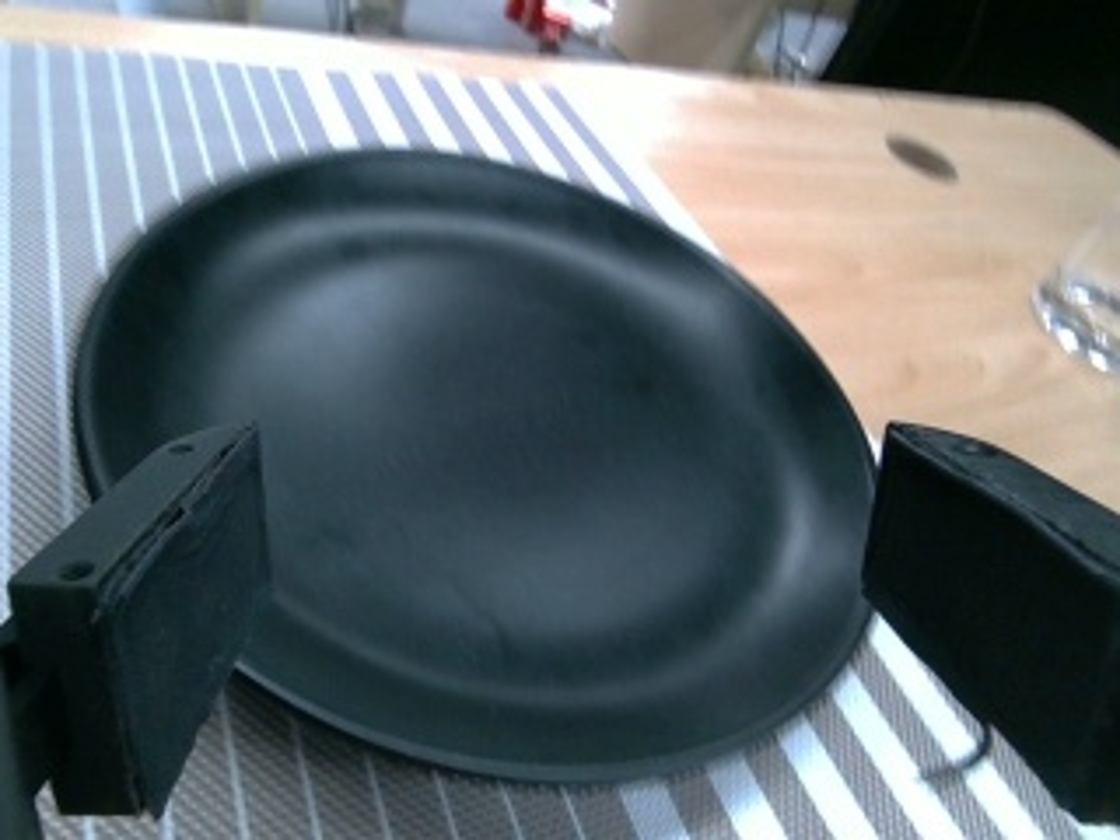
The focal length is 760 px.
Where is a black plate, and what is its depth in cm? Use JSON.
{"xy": [568, 456], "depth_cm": 21.8}
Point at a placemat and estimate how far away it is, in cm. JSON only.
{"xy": [40, 145], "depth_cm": 25.8}
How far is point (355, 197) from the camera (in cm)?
24.8
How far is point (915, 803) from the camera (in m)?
0.181
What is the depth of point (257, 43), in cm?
34.5
